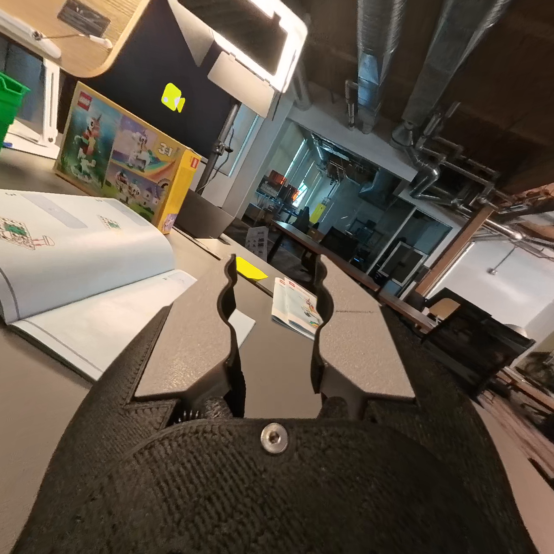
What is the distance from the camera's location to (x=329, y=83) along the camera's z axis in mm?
4230

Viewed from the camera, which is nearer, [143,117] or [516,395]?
[143,117]

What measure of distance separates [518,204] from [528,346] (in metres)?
3.243

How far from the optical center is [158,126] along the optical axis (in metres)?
1.673

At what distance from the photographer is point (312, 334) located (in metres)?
0.355

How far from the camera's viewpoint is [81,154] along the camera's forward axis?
35.8 centimetres

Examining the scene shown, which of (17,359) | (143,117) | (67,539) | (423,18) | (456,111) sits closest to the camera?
(67,539)

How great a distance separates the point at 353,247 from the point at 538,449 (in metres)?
3.375

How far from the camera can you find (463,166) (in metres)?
4.145

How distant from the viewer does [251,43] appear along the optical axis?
387 mm

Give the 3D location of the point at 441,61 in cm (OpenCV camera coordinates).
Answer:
(161.5, -211.3, 228.4)

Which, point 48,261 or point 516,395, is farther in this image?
point 516,395

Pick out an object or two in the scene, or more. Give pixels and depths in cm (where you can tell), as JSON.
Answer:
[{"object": "table", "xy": [30, 389], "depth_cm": 12.3}, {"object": "lamp panel", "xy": [239, 39], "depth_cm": 38.1}, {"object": "yellow note", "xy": [250, 268]}]

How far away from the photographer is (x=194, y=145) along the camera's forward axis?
196.8cm

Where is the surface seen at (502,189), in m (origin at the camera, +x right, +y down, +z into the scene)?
(3.709, -1.438, 3.828)

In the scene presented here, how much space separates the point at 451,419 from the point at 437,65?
352.5cm

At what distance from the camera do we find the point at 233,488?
4.3 centimetres

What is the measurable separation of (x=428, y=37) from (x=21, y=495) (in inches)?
161.35
